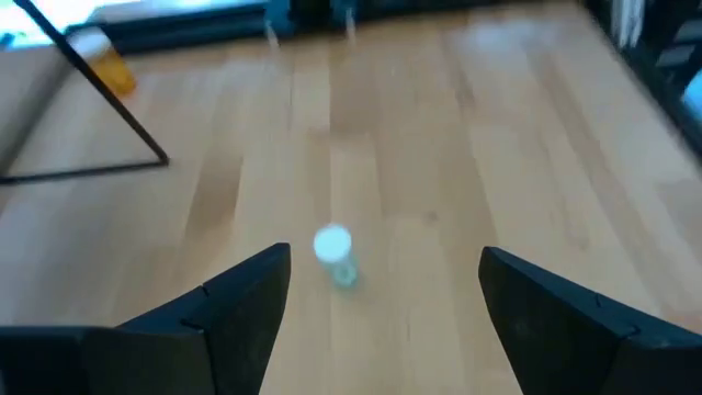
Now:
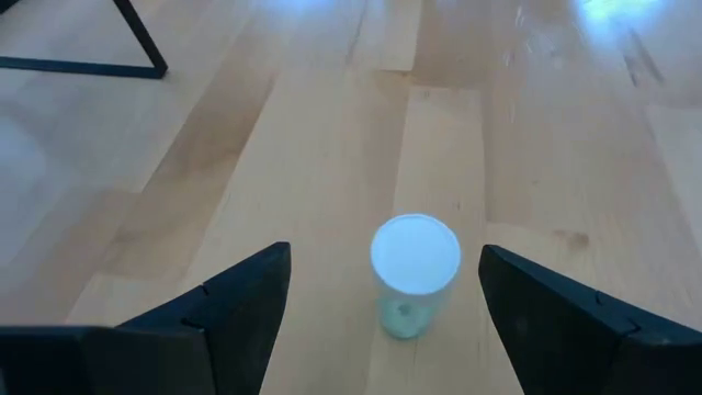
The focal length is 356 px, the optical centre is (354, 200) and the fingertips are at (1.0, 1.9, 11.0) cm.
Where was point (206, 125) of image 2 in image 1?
[208, 194]
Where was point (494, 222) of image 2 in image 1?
[387, 215]
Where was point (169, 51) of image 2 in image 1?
[165, 144]
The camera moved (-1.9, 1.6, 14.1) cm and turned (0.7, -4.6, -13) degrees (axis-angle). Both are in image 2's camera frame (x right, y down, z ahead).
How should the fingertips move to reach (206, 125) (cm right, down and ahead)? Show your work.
In image 1: (208, 194)
Lens distortion: small
Without the rotation = (208, 194) rotated by (-0.7, 4.6, 13) degrees = (245, 170)
Parallax in y = 170 − 125 = 45 px
Pixels from centre = 170 − 200 = -30 px
Depth = (focal length × move down − pixels from centre × move ahead) ÷ parallax = (356 × 1.6 − (-30) × 14.1) ÷ 45 = (569.6 − (-423)) ÷ 45 = 992.6 ÷ 45 = 22.1 cm
Right of the camera = (x − centre x) × depth ÷ focal length = (206 − 354) × 22.1 ÷ 356 = -9.2 cm
Down from the camera = (y − centre y) × depth ÷ focal length = (125 − 200) × 22.1 ÷ 356 = -4.7 cm
From the fingertips = (right, down, depth) − fingertips = (-9.2, -4.7, 22.1) − (1.0, 1.9, 11.0) = (-10.2, -6.6, 11.1) cm
Between the fingers? no
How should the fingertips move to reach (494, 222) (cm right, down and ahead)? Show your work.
In image 1: (387, 215)
Lens distortion: small
Without the rotation = (387, 215) rotated by (-0.7, 4.6, 13) degrees = (411, 230)
Parallax in x = 411 − 494 = -83 px
Pixels from centre = 411 − 354 = 57 px
Depth = (focal length × move right − pixels from centre × move ahead) ÷ parallax = (356 × (-1.9) − 57 × 14.1) ÷ (-83) = (-676.4 − 803.7) ÷ (-83) = -1480.1 ÷ (-83) = 17.8 cm
Right of the camera = (x − centre x) × depth ÷ focal length = (494 − 354) × 17.8 ÷ 356 = 7.0 cm
Down from the camera = (y − centre y) × depth ÷ focal length = (222 − 200) × 17.8 ÷ 356 = 1.1 cm
From the fingertips = (right, down, depth) − fingertips = (7.0, 1.1, 17.8) − (1.0, 1.9, 11.0) = (6.0, -0.8, 6.8) cm
Between the fingers? no
